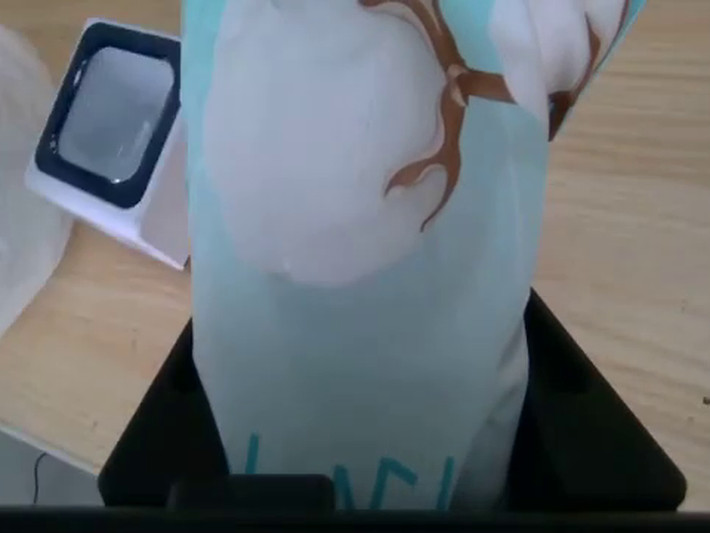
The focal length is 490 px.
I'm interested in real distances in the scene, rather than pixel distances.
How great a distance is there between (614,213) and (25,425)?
34.5 centimetres

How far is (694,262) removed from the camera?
0.23m

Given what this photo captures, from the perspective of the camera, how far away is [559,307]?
0.24 m

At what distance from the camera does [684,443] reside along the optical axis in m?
0.21

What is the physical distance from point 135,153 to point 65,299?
4.81 inches

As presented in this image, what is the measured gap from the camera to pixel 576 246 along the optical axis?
0.25m

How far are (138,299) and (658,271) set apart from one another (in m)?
0.28

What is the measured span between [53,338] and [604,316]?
306 millimetres

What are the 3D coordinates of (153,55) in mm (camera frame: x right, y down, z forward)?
(-101, -106, 233)

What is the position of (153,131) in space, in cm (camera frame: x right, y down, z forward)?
(-9.8, -6.5, 22.6)

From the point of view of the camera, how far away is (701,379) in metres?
0.22

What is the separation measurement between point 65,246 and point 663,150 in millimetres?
356

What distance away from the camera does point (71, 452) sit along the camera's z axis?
255 millimetres

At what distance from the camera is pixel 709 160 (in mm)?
248

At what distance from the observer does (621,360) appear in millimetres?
226

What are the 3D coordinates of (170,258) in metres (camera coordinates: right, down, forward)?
(-0.102, -0.004, 0.258)

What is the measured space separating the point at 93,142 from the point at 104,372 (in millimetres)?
128

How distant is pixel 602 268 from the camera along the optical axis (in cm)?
24.2
